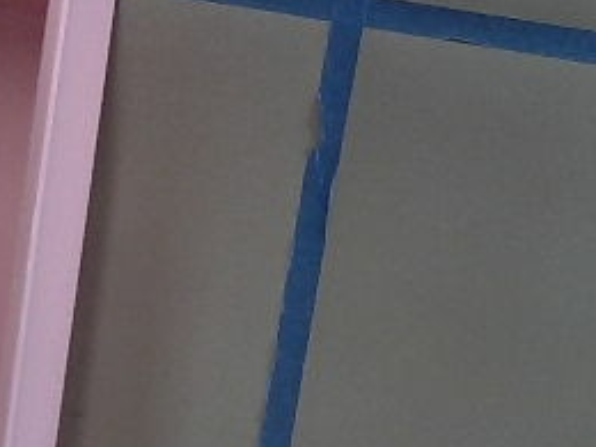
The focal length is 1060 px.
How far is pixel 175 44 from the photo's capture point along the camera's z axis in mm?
326

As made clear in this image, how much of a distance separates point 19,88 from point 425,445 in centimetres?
16.9

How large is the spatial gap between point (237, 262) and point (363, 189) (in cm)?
4.6

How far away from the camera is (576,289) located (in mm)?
335

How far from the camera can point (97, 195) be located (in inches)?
13.04

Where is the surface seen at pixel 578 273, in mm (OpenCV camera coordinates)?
(87, 15, 334)

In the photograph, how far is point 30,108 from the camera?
326 millimetres

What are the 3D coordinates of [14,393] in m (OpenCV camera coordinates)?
(-0.062, 0.037, 0.237)

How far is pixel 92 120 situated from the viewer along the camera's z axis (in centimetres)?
30.8

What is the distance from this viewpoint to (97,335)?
0.336 m

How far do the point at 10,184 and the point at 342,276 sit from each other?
0.108m

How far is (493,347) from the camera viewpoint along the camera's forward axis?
0.337m

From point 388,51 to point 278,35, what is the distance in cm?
3.5

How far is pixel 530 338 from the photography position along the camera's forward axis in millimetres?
336

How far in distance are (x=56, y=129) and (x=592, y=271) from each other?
179 millimetres

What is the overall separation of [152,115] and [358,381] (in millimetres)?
105

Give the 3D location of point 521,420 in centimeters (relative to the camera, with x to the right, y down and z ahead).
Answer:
(6.9, 6.1, 33.9)

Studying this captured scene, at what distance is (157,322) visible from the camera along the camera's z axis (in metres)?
0.336
